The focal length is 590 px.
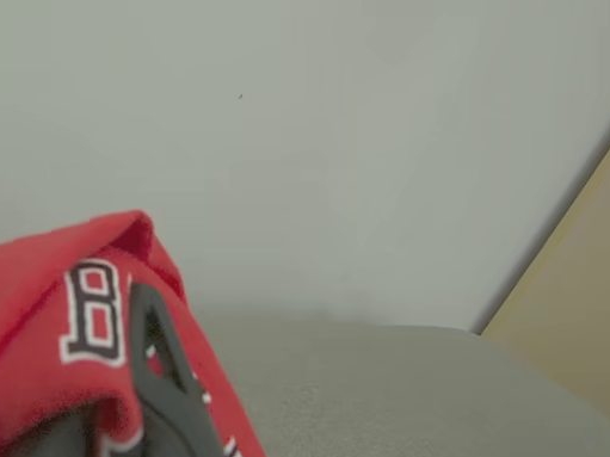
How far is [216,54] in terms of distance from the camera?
0.564 m

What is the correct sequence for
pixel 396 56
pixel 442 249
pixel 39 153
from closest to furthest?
pixel 39 153 < pixel 396 56 < pixel 442 249

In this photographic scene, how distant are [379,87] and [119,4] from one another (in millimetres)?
343

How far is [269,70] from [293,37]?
39mm

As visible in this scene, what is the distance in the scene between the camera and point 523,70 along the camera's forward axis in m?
0.906

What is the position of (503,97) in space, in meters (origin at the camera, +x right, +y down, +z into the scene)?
(0.256, -0.177, 0.910)

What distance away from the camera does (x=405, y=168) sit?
852mm

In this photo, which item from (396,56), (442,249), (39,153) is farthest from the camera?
(442,249)

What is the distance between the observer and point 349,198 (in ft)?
2.647

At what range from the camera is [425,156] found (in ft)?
2.851

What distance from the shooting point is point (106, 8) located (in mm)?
470

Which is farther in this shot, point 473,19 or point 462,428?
point 473,19

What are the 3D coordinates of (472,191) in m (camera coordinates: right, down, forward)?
(0.240, -0.055, 0.999)

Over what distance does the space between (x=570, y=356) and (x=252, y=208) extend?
1.914ft

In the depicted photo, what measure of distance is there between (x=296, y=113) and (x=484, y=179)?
1.418ft

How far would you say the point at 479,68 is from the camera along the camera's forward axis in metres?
0.834

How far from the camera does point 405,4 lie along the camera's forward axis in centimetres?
68.5

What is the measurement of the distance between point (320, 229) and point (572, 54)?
44.2 centimetres

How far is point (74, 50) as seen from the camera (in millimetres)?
467

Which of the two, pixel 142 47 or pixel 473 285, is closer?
pixel 142 47

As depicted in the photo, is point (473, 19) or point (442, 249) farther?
point (442, 249)

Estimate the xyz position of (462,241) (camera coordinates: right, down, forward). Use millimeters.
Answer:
(245, 22, 1071)

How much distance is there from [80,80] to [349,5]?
29.3cm
